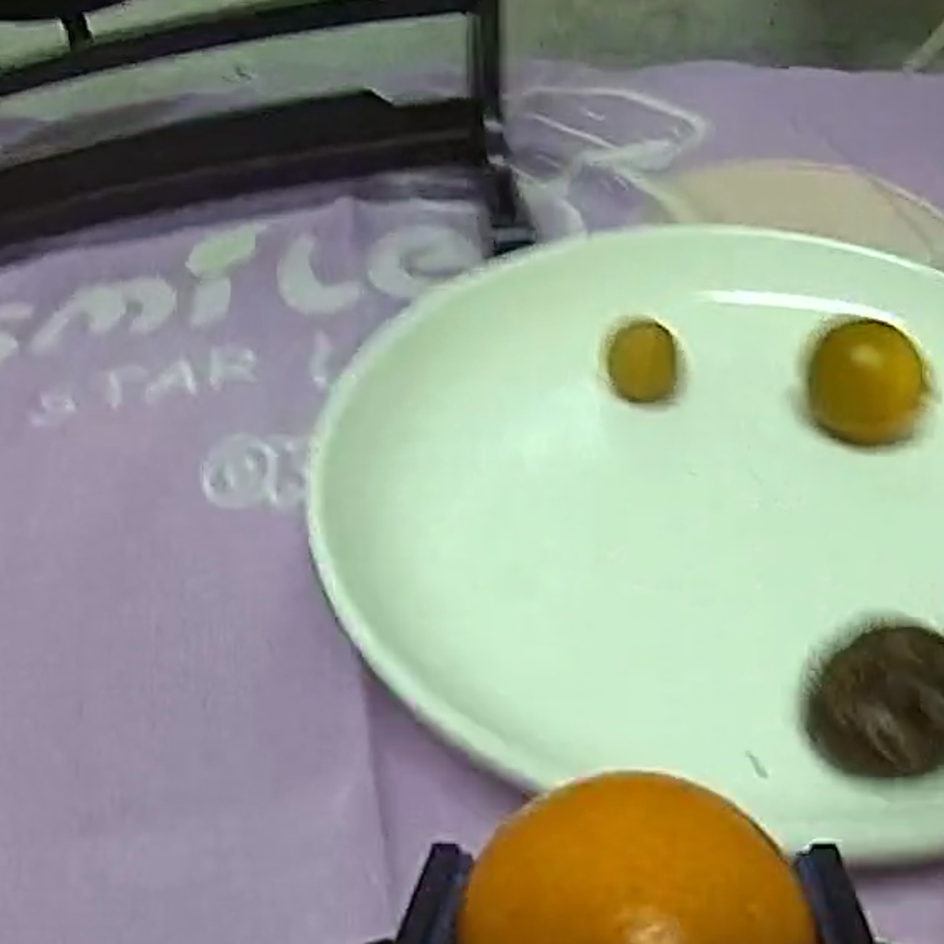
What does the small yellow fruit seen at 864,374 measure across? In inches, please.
Approximately 1.5in.
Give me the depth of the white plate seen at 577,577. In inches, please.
Approximately 11.0in.
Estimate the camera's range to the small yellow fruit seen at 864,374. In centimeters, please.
Approximately 30.0cm.
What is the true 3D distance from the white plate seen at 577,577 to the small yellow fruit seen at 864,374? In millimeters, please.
Approximately 108mm.
